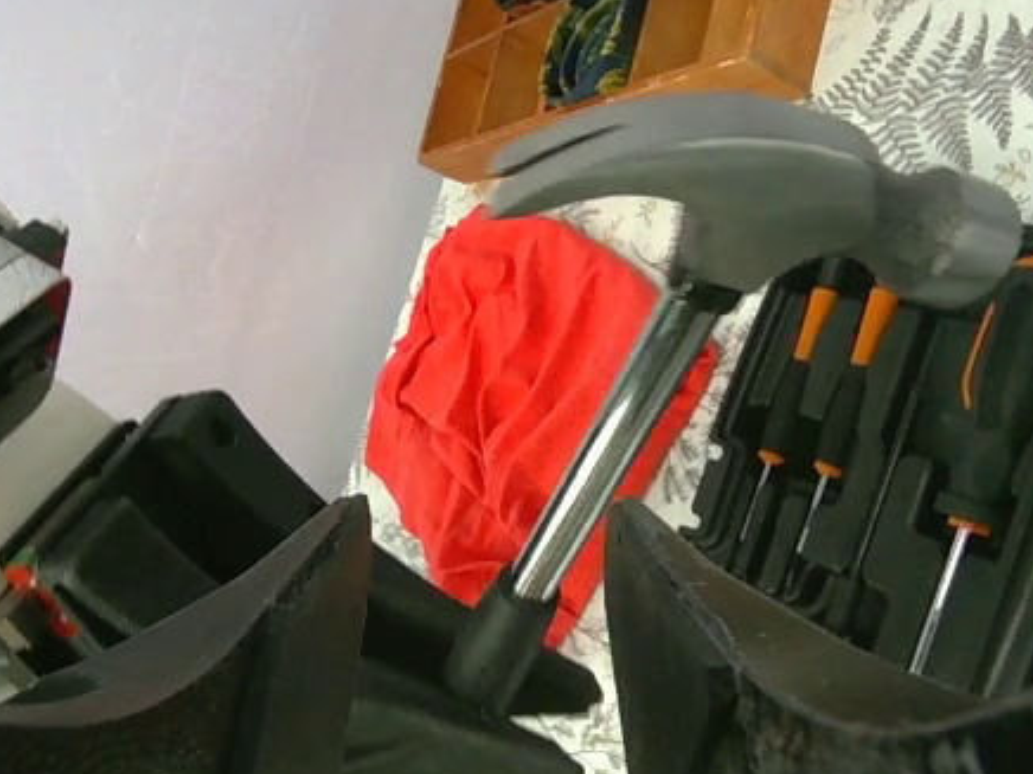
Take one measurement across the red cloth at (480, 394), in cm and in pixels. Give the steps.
Physical size ≈ 23.6 cm
Edges: (409, 528), (569, 230)
Size in pixels = √((569 - 409)² + (528 - 230)²) = 338 px
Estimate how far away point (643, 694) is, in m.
0.11
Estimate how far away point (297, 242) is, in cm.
79.5
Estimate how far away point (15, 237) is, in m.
0.18
